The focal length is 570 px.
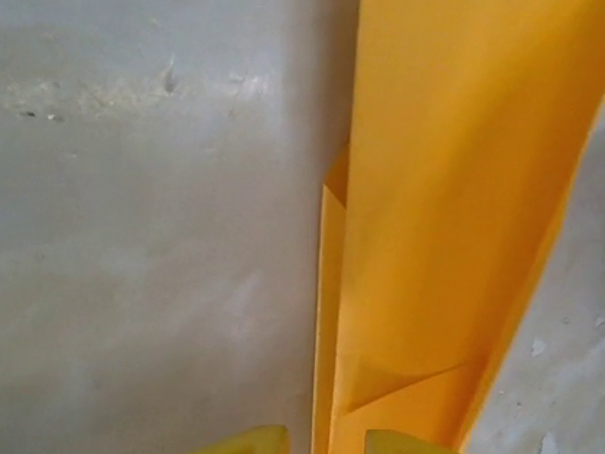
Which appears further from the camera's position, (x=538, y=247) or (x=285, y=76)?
(x=538, y=247)

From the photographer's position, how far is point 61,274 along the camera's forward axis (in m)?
0.080

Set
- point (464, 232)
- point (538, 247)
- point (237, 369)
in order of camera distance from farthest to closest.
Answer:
point (538, 247)
point (464, 232)
point (237, 369)

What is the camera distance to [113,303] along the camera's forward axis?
0.085m

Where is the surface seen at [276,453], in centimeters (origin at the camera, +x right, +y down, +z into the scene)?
(-0.4, 3.2, 8.0)

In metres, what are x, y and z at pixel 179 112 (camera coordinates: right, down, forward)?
(-0.018, -0.017, 0.086)

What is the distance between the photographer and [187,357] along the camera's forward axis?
3.72 inches

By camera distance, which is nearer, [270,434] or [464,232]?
[270,434]

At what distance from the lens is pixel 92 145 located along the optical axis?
0.261 ft

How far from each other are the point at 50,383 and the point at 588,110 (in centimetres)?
14.7

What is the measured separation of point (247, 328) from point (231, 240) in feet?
0.055

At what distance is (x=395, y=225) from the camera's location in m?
0.117

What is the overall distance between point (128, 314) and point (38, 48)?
0.127ft

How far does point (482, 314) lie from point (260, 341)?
6.6 centimetres

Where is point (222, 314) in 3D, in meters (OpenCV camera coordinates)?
(-0.013, 0.015, 0.097)

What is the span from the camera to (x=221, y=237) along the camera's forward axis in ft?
0.309

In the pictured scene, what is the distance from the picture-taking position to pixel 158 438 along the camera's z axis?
0.094 meters

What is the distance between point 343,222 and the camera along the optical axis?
0.108m

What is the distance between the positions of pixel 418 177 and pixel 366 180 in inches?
0.57

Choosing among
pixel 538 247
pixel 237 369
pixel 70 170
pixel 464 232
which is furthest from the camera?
pixel 538 247

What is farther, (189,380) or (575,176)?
(575,176)

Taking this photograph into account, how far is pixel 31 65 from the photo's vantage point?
7.3 centimetres

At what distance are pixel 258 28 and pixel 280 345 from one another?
0.055 m
